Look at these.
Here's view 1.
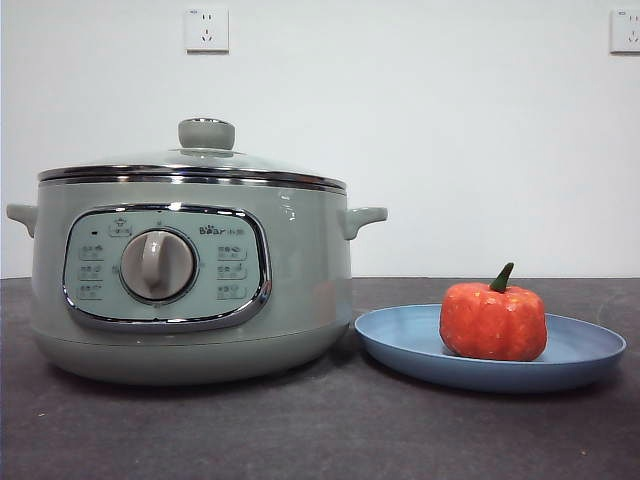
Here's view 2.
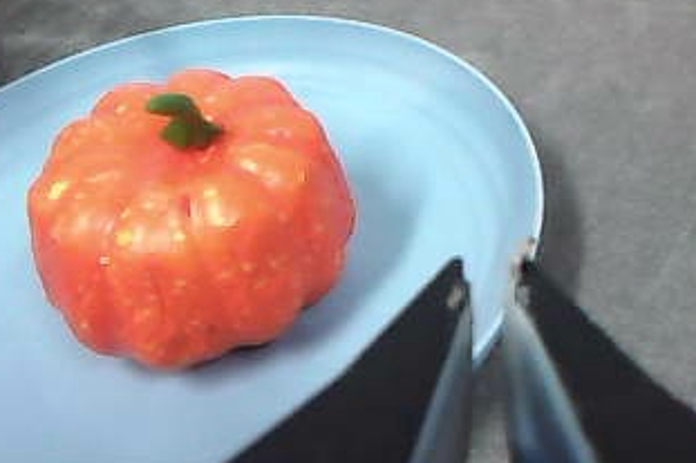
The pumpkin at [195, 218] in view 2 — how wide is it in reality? My estimate is 7.7 cm.
